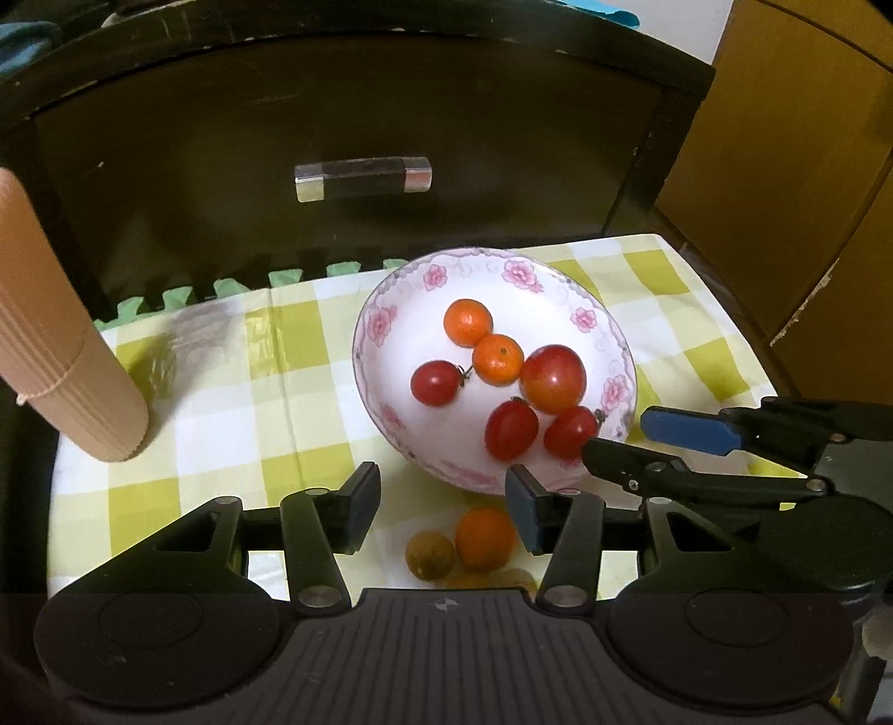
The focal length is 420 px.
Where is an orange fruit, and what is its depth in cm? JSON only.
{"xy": [466, 320], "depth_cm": 26.1}
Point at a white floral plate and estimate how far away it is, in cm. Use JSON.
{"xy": [534, 305], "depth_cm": 30.0}
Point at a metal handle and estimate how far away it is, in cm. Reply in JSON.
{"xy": [385, 174], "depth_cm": 24.2}
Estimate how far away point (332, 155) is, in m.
0.23
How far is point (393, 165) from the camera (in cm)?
24.4
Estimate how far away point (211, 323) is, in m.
0.26
